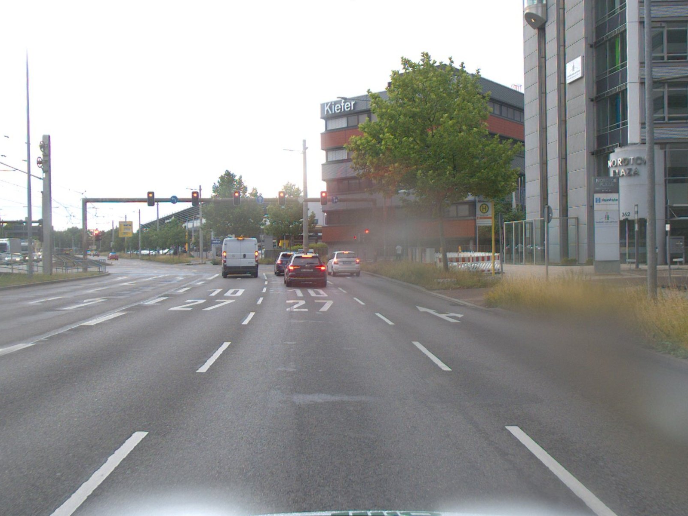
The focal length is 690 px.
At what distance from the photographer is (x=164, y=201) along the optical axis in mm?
52736

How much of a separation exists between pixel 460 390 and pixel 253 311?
10894mm

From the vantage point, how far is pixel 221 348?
11.0 m

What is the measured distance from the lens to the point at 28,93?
106 ft

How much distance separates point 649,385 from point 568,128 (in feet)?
137

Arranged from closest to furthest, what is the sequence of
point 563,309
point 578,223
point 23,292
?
point 563,309, point 23,292, point 578,223

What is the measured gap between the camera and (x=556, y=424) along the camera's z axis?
6281 mm

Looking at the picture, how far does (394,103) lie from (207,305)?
14.9 meters

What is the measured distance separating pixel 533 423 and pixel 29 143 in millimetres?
31224

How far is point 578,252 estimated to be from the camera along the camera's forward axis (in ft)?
151

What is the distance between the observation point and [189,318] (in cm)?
1604

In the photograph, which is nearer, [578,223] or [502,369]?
[502,369]

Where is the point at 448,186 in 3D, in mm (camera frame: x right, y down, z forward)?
(4480, -2927, 29701)

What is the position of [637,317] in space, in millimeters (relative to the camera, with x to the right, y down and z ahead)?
(5465, 1050, 12894)

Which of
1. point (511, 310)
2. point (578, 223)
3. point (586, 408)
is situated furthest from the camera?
point (578, 223)

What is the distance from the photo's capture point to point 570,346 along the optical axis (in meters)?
11.7

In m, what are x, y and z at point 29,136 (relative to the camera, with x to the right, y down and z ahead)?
(-14.55, -5.32, 32.17)

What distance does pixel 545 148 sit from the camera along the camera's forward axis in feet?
170

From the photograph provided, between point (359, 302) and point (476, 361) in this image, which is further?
point (359, 302)

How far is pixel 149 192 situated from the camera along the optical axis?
52254mm

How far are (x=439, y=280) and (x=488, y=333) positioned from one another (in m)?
15.7

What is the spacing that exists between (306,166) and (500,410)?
2471 inches

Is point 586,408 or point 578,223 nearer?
point 586,408
